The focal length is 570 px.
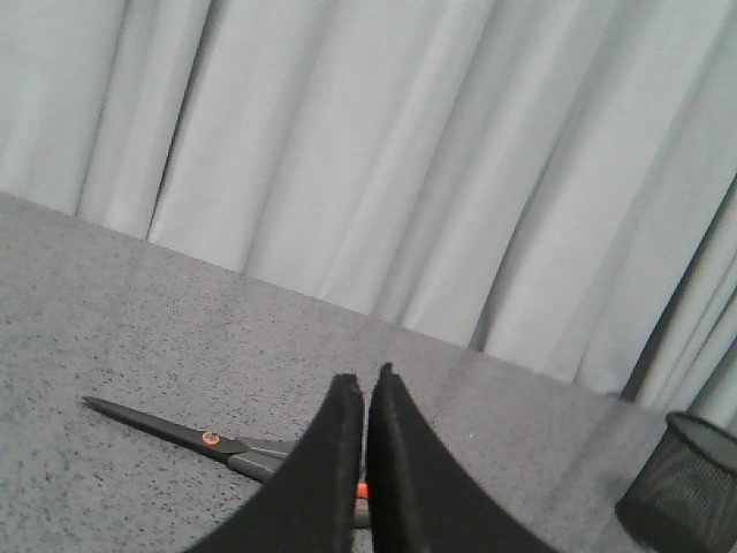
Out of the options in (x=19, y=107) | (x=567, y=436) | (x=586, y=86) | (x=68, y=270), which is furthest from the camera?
(x=586, y=86)

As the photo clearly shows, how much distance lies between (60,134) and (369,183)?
0.311 meters

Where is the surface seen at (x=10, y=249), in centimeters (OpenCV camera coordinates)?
(-30.1, -0.3, 48.2)

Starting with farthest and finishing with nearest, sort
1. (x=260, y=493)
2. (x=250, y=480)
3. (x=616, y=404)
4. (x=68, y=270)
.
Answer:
(x=616, y=404) → (x=68, y=270) → (x=250, y=480) → (x=260, y=493)

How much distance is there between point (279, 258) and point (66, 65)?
283 mm

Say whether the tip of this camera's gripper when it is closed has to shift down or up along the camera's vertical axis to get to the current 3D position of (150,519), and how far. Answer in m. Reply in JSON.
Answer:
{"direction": "down", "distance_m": 0.104}

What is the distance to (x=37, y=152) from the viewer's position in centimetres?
56.5

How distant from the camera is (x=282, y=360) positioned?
50.0 cm

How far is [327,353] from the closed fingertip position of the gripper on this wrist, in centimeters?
43.6

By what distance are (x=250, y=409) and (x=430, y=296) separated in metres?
0.310

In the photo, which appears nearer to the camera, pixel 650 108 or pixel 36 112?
pixel 36 112

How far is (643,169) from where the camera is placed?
65.4 cm

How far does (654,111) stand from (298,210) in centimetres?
41.0

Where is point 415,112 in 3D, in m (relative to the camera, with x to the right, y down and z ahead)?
(0.047, -0.145, 0.584)

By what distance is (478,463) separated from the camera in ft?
1.563

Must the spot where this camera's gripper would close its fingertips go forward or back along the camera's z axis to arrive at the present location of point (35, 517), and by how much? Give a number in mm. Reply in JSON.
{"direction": "forward", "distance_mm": 153}

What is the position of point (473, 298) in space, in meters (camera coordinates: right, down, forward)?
(0.128, 0.055, 0.693)

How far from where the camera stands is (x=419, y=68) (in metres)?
0.583

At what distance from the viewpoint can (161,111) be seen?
1.847 ft

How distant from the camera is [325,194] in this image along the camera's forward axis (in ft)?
2.077

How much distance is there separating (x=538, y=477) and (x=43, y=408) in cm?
38.7

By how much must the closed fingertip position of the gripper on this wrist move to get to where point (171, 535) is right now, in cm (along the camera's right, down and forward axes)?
(-10.0, 11.0, 17.5)

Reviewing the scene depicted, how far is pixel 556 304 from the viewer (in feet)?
2.297

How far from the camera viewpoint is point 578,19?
594 millimetres

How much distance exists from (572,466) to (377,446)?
512 millimetres

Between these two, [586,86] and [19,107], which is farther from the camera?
[586,86]

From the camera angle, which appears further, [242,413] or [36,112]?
[36,112]
